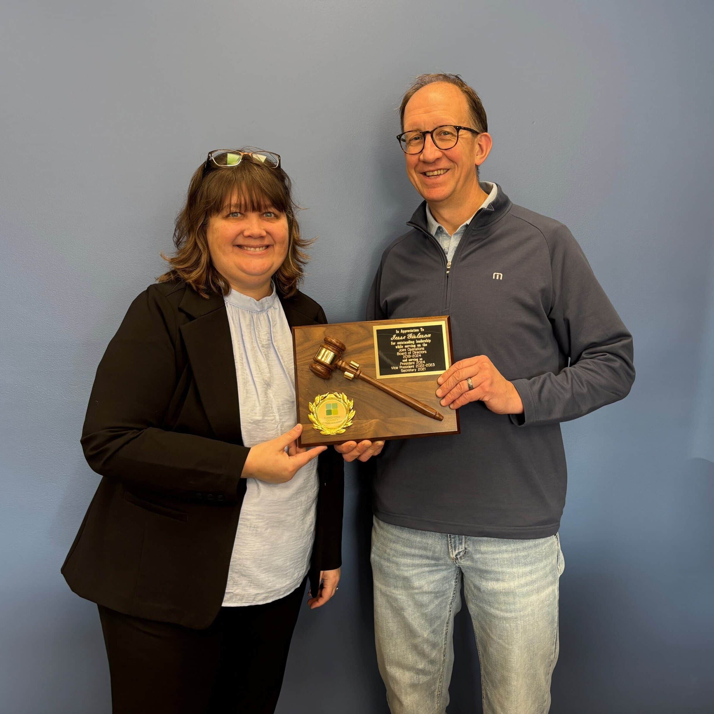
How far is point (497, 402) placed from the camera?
50.8 inches

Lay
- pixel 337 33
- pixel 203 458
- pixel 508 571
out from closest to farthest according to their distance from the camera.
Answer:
1. pixel 203 458
2. pixel 508 571
3. pixel 337 33

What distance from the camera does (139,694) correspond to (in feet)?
3.96

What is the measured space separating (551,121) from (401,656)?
5.51ft

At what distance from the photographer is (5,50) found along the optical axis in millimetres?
1513

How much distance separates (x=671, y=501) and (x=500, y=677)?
92 centimetres

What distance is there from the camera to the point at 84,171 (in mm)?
1577

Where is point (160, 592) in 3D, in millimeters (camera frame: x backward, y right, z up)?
(-1198, -431, -516)

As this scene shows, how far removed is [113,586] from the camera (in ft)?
3.93

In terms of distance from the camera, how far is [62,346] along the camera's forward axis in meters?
1.62

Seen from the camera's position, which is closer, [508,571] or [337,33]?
[508,571]

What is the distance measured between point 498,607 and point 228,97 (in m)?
1.61

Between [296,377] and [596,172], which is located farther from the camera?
[596,172]

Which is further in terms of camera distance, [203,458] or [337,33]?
[337,33]

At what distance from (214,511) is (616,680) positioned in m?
1.65

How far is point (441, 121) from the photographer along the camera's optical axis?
1416 mm

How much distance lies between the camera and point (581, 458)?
1868 millimetres

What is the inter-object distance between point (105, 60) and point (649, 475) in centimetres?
216

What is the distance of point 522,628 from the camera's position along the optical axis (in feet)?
4.52

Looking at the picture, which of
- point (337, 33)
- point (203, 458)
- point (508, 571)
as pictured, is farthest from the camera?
point (337, 33)

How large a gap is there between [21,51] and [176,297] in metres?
0.90

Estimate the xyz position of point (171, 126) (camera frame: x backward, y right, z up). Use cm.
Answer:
(-161, -55, 68)

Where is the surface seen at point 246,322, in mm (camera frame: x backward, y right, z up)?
(-1344, -271, 85)
